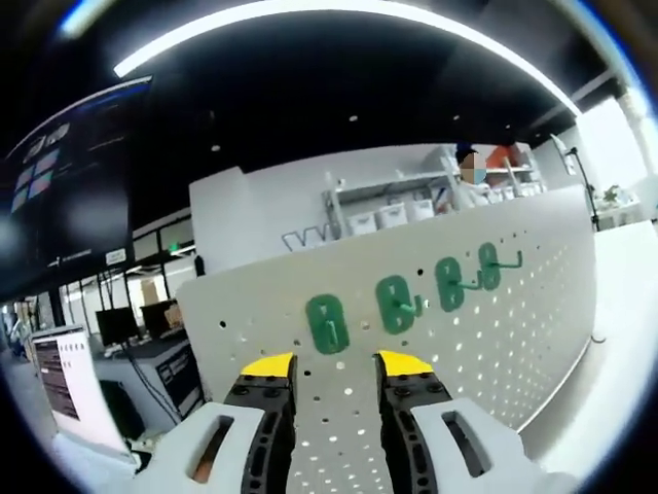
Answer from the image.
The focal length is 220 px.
What's the distance to the point at (192, 363) from the camera position?
A. 320cm B. 635cm C. 1260cm D. 161cm
D
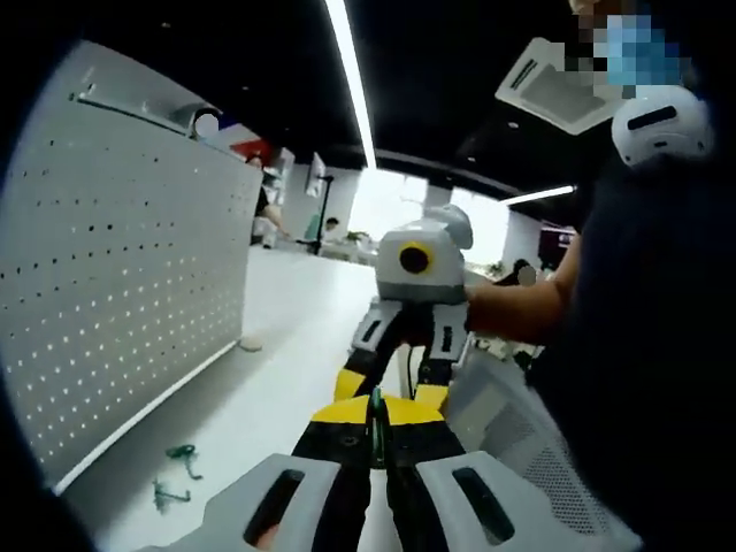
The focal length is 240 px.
What's the distance to the point at (454, 420) from the camera position?
A. 98cm B. 29cm C. 53cm D. 179cm
B
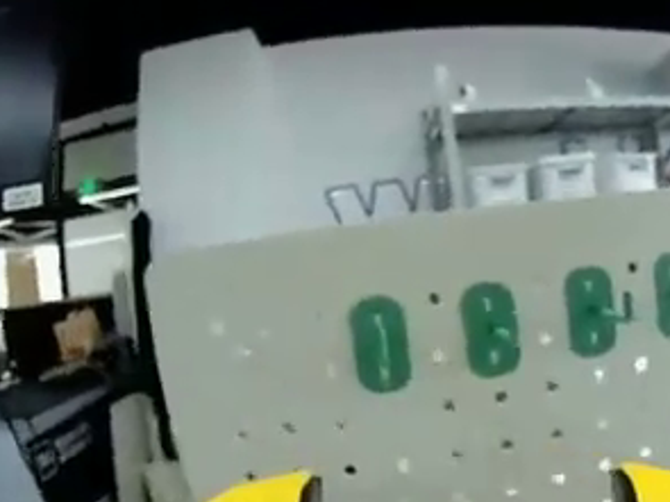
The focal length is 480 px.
What's the distance to the point at (228, 303) from the camera position?
A. 23cm B. 11cm
A
